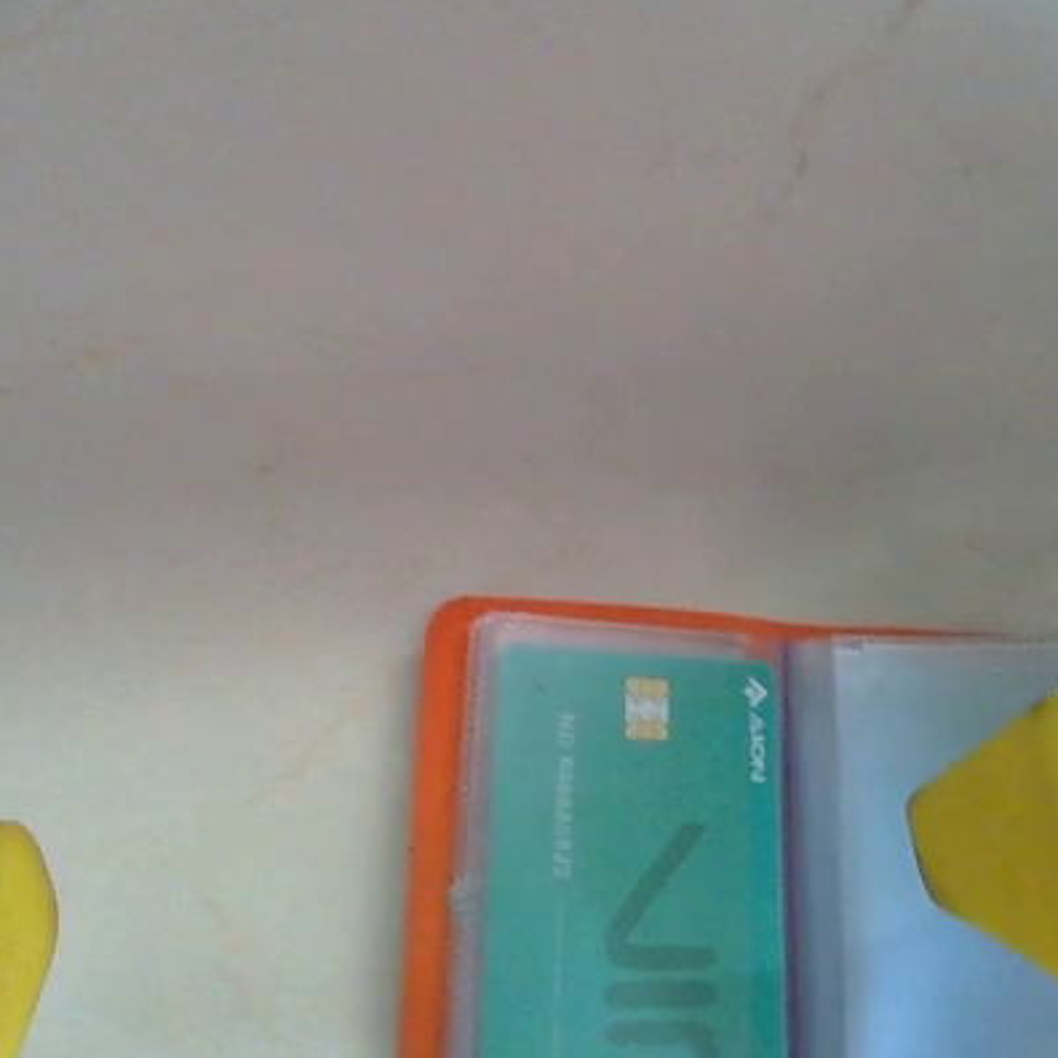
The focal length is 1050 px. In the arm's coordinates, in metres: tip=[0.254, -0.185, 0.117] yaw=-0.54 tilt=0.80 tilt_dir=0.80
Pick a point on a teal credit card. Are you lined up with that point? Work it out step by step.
Teal credit card: pixel (634, 997)
Where the gripper would land if lowered vertically: (451, 857)
Gap right in the picture ≈ 0.030 m
Gap up in the picture ≈ -0.023 m
Picture right, in the arm's axes = (cos(yaw), sin(yaw)) = (cos(-0.54), sin(-0.54)) = (0.858, -0.514)
Picture up, in the arm's axes = (-sin(yaw), cos(yaw)) = (0.514, 0.858)
Move = gap right * picture right + gap up * picture up = 0.030 * (0.858, -0.514) + (-0.023) * (0.514, 0.858) = (0.014, -0.035) m
Target = tip + move = (0.254, -0.185) + (0.014, -0.035) = (0.268, -0.220) m
Distance to move = sqrt(0.014^2 + (-0.035)^2) = 0.038 m
Lined up (within 0.02 m)? 0.038 >= 0.02, so no
